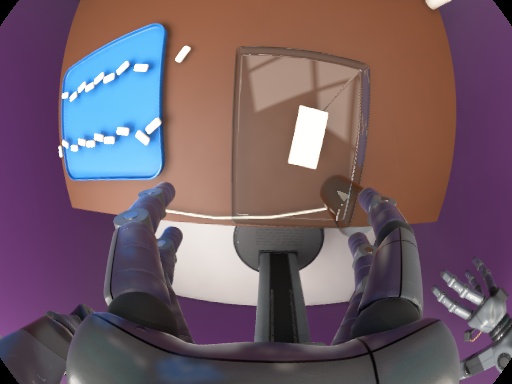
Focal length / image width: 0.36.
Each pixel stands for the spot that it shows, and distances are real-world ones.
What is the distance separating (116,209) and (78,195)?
0.921 ft

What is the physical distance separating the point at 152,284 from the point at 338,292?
2.090 m

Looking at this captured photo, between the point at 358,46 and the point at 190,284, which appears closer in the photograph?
the point at 358,46

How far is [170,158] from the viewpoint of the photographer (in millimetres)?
487

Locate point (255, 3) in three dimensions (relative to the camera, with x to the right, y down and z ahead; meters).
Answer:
(-0.001, -0.528, 0.321)

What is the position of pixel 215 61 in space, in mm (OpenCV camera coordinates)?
(-107, -344, 392)

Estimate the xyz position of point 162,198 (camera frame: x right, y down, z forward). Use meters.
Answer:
(-0.067, 0.005, 0.120)

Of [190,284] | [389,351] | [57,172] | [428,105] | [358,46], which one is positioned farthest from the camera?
[190,284]

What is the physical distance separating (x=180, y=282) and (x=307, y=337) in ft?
5.088

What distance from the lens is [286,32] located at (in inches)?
13.89

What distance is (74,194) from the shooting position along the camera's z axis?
22.16 inches

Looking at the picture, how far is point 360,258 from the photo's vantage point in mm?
119

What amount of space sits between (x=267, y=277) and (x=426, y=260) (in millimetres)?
1005

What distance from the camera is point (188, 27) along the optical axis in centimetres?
35.2

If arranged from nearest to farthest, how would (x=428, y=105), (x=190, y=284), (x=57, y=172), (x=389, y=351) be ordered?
1. (x=389, y=351)
2. (x=428, y=105)
3. (x=57, y=172)
4. (x=190, y=284)

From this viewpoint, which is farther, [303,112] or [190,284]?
[190,284]

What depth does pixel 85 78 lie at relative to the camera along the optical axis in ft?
1.263

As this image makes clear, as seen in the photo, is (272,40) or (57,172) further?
(57,172)

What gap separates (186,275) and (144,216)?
187.2 cm

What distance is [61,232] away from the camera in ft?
2.139

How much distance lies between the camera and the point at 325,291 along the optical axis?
5.281 ft

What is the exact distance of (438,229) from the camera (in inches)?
26.28

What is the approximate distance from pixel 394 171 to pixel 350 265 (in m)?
1.355
